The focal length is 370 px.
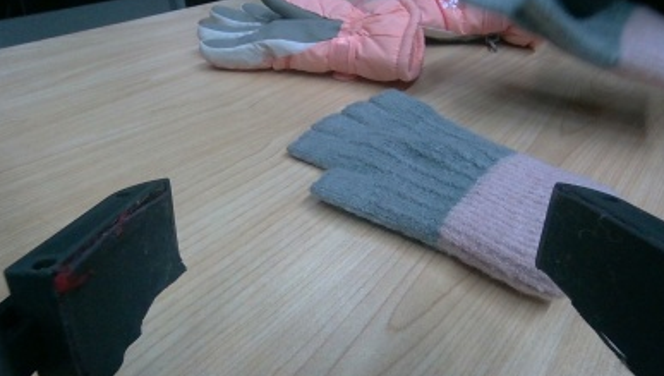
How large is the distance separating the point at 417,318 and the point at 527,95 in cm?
22.5

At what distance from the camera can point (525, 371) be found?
126mm

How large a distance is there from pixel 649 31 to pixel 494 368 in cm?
21.7

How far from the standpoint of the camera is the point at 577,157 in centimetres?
22.4

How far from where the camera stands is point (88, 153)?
22.5cm

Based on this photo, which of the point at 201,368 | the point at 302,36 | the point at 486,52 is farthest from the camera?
the point at 486,52

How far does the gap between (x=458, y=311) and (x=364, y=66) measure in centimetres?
20.0

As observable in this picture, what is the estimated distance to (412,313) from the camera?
0.143m

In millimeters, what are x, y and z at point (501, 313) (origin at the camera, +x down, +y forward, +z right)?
(48, 143, 64)

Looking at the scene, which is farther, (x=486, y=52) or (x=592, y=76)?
(x=486, y=52)

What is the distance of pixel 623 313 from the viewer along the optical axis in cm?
6.9

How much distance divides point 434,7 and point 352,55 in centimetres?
12.9

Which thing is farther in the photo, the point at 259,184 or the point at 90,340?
the point at 259,184

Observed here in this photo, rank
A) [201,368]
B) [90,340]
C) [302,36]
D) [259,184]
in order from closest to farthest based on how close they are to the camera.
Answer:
[90,340], [201,368], [259,184], [302,36]

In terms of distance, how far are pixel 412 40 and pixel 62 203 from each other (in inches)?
9.87

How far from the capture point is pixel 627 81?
1.012ft

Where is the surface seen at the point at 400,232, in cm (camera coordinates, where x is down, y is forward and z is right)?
(2.1, 17.5, 3.2)

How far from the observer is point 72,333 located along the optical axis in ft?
0.190

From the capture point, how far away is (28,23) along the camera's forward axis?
1.215 m

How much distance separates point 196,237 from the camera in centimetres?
17.2

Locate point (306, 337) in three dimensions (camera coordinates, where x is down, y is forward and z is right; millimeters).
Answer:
(54, 135, -9)

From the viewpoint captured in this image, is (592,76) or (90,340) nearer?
(90,340)

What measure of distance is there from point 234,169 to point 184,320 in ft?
0.314
